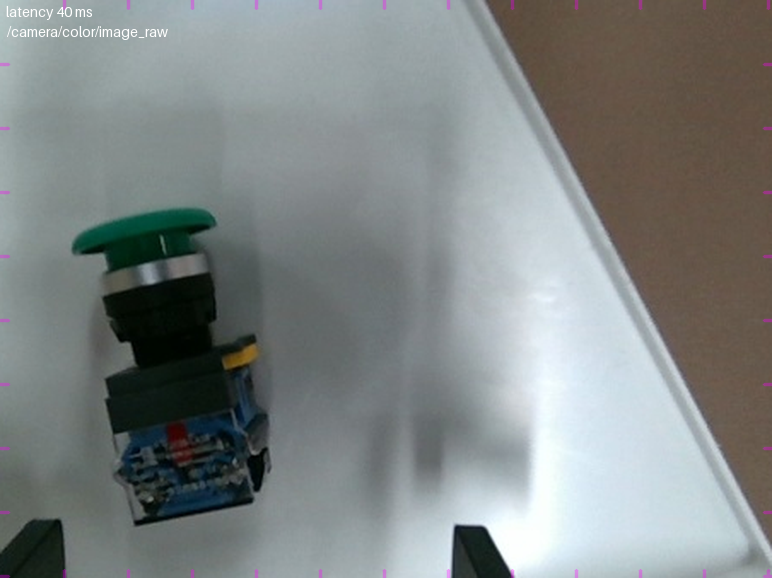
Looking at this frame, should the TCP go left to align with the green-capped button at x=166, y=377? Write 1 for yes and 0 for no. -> 1
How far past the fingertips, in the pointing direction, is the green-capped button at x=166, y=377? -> 1.2 cm
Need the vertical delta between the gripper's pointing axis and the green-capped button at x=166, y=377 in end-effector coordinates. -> up 3.9 cm
